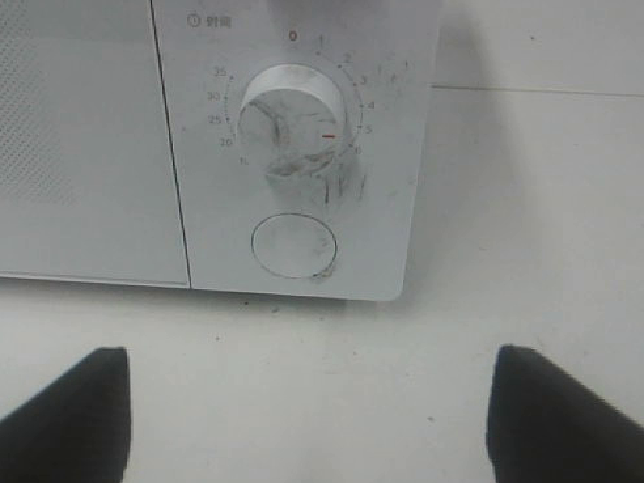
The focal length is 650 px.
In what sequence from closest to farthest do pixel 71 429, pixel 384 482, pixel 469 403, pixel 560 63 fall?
pixel 71 429 → pixel 384 482 → pixel 469 403 → pixel 560 63

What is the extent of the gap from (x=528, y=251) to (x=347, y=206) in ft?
0.440

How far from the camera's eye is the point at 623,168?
413 mm

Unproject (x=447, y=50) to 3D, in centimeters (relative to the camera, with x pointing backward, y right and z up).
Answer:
(-54.6, 10.4, 16.0)

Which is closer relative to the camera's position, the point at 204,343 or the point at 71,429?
the point at 71,429

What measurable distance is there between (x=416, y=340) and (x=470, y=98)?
0.815 feet

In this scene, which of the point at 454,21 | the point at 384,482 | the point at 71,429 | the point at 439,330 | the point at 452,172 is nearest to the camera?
the point at 71,429

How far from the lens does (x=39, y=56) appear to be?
8.88 inches

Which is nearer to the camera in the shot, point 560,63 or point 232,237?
point 232,237

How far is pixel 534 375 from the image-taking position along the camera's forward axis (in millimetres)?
105

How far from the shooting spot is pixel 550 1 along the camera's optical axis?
0.643m

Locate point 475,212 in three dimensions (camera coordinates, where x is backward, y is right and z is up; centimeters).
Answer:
(-37.2, 8.7, 1.6)

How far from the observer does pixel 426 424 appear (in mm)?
260

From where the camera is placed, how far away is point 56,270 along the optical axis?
0.953 ft

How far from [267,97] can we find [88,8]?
0.218ft

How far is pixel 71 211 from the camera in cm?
26.8

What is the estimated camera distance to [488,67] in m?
0.523

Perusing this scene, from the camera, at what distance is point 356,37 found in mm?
212

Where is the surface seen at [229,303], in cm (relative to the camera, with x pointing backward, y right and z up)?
(-31.0, -4.4, -2.9)

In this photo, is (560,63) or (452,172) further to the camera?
(560,63)

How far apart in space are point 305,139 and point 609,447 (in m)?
0.152

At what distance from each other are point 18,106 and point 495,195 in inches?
10.19

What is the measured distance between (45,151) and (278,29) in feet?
0.347
